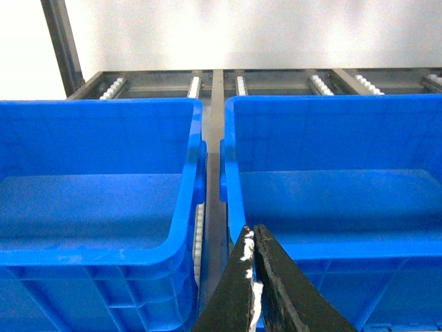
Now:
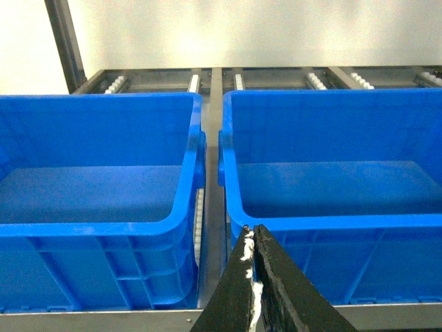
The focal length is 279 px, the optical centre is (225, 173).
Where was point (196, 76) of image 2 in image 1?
[197, 78]
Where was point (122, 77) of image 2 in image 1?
[121, 79]
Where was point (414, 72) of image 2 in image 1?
[420, 75]
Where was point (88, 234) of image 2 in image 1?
[75, 264]
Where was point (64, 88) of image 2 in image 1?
[61, 91]
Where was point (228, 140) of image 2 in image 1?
[230, 152]
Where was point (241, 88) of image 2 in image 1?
[243, 91]
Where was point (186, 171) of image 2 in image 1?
[186, 186]
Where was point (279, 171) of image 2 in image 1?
[283, 180]
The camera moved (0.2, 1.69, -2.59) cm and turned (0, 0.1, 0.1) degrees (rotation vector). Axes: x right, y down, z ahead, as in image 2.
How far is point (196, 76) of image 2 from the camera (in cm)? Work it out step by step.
In image 1: (197, 78)
Lens distortion: small
Without the rotation = (197, 78) rotated by (0, -0.1, -0.1) degrees = (196, 78)
Disparity in y = 78 − 76 = 2 px, too small to triangulate
Estimated depth ≈ 107.2 cm
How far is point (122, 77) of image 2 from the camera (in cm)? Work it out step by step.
In image 1: (121, 79)
Lens distortion: small
Without the rotation = (121, 79) rotated by (0, -0.1, -0.1) degrees = (120, 79)
Disparity in x = 120 − 122 = -2 px, too small to triangulate
Estimated depth ≈ 106.7 cm
